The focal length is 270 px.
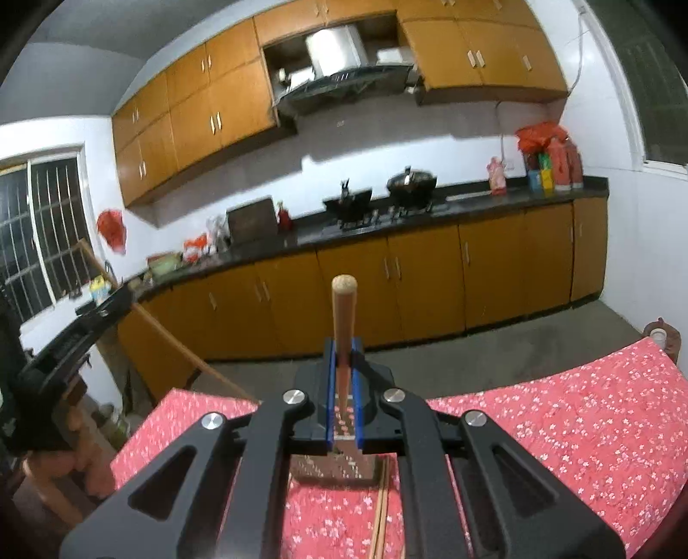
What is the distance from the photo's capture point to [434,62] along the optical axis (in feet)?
3.509

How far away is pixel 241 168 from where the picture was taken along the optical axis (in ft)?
5.962

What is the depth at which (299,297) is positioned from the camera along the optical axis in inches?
58.53

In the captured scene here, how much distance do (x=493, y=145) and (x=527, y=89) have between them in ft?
1.741

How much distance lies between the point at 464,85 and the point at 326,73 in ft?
2.603

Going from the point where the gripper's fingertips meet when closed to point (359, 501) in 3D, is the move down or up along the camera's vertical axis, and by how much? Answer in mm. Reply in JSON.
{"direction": "down", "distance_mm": 259}

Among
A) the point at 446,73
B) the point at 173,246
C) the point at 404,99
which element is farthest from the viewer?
the point at 173,246

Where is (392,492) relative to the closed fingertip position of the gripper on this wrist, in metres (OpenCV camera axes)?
(0.065, 0.248, 0.136)

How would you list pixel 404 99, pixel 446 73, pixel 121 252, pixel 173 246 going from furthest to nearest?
pixel 173 246 > pixel 121 252 > pixel 404 99 > pixel 446 73

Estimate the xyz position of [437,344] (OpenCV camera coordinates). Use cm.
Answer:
(56.8, 38.2, 149.2)

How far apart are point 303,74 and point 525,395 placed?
2137 mm

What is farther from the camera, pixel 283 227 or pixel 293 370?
pixel 283 227

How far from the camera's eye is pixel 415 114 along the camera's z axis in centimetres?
151.4

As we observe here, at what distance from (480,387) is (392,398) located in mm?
1298

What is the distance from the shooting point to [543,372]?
98.9 cm

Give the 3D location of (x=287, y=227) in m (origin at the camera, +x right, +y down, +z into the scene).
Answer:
(-0.405, -0.386, 1.859)

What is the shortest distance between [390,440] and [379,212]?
1513 millimetres

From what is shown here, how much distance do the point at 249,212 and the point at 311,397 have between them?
2.010m

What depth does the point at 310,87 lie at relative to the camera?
1.173 meters

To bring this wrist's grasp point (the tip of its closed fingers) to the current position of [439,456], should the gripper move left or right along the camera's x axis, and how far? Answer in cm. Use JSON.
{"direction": "right", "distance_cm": 2.3}

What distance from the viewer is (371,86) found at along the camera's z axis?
1296mm

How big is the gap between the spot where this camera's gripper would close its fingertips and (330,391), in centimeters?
4.7

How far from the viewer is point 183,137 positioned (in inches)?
55.46

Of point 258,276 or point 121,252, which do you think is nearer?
point 258,276

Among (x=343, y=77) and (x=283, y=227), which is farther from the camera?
(x=283, y=227)

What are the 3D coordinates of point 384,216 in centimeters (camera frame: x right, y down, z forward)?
(23.3, -36.3, 144.5)

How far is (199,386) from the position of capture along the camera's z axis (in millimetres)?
1585
